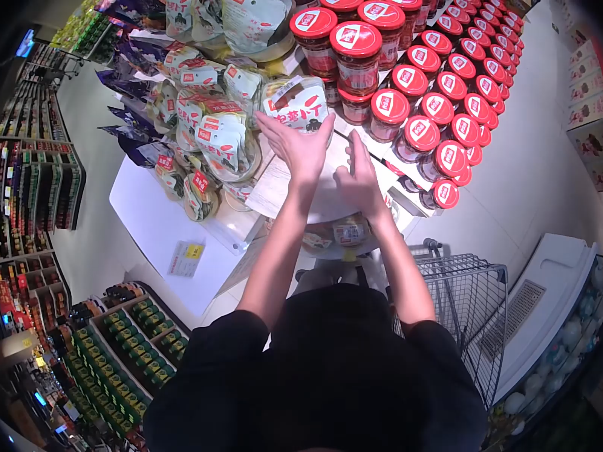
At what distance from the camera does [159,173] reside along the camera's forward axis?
0.595 m

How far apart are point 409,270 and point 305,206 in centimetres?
21.0

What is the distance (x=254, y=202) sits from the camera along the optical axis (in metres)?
0.524

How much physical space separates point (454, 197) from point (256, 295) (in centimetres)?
45.6

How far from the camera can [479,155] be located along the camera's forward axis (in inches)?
16.12

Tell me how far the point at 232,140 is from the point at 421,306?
0.444 m

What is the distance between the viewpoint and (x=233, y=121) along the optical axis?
375 millimetres

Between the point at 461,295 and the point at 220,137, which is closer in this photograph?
the point at 220,137

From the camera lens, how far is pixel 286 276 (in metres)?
0.388

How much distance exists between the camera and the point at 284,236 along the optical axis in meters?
0.369

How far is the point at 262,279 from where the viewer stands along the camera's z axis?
0.368 metres

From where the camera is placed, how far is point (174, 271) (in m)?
0.725

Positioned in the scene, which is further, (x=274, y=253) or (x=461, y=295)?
(x=461, y=295)

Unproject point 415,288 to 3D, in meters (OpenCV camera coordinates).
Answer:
(0.198, 0.107, 0.361)

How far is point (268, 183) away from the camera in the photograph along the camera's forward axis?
1.695 feet

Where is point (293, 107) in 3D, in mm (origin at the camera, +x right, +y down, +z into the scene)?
(-14, -199, 353)

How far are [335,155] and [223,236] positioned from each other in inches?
18.01

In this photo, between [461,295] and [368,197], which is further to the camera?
[461,295]

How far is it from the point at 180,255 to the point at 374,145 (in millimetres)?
679

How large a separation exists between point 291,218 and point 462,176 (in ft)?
1.310

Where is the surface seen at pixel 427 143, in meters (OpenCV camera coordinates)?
(0.211, -0.141, 0.333)
